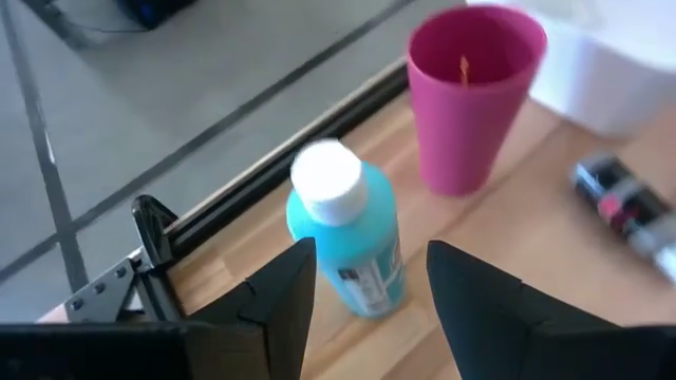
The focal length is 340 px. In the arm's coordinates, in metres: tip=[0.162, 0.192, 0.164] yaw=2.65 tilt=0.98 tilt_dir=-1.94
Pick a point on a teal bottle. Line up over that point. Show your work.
Teal bottle: at (346, 238)
Spot straight below the gripper: (397, 352)
Error right in the image ≈ -0.012 m
Error up in the image ≈ 0.020 m
Image right, in the arm's axes = (cos(yaw), sin(yaw)) = (cos(2.65), sin(2.65)) = (-0.882, 0.472)
Image up, in the arm's axes = (-sin(yaw), cos(yaw)) = (-0.472, -0.882)
Move = error right × image right + error up × image up = -0.012 × (-0.882, 0.472) + 0.020 × (-0.472, -0.882) = (0.001, -0.023) m
New position = tip + move = (0.162, 0.192) + (0.001, -0.023) = (0.163, 0.169) m
Length of the move = √(0.001² + (-0.023)²) = 0.023 m
Lined up already (within 0.02 m)? 0.023 ≥ 0.02, so no
